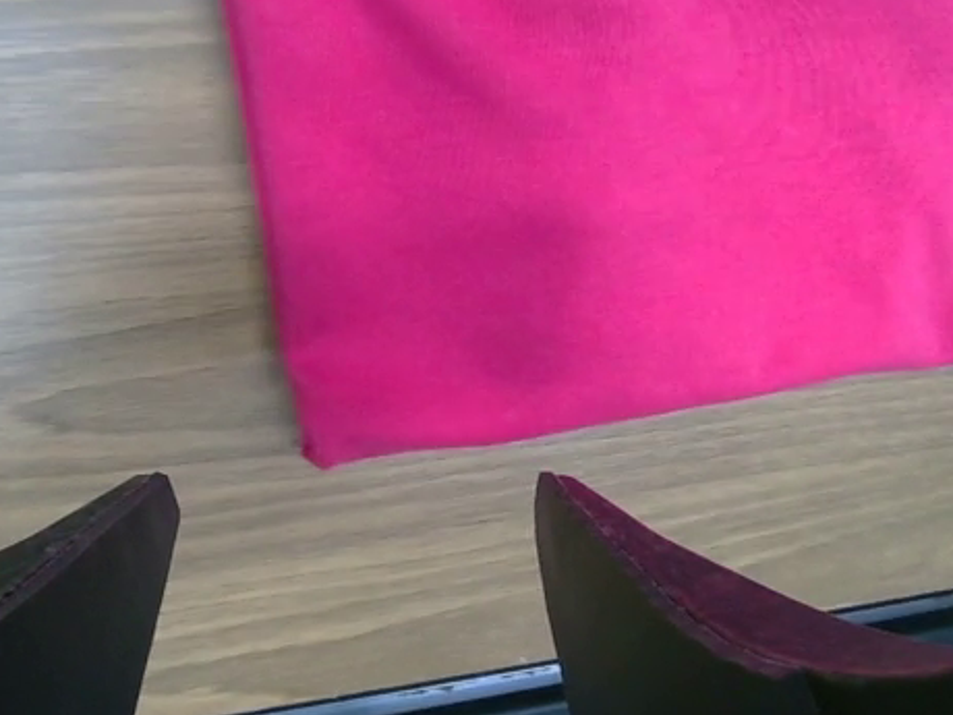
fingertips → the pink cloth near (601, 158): 103 mm.
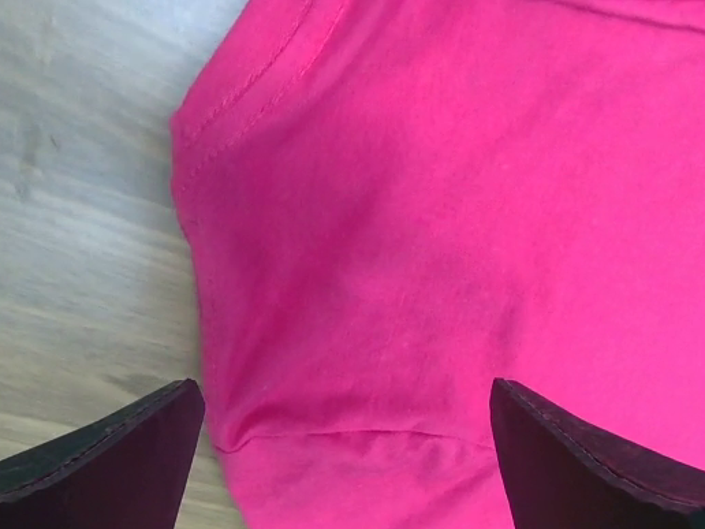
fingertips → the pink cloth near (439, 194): 78 mm.
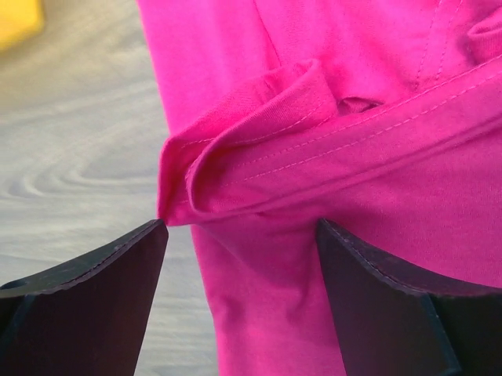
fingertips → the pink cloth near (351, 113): 72 mm.
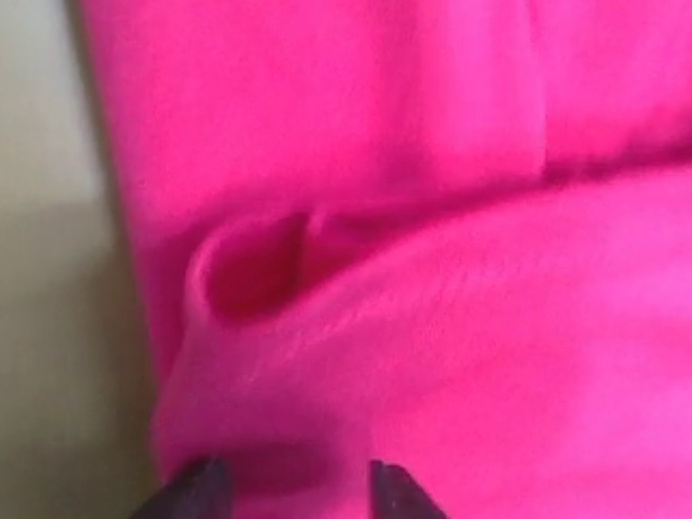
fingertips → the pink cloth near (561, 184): 77 mm.
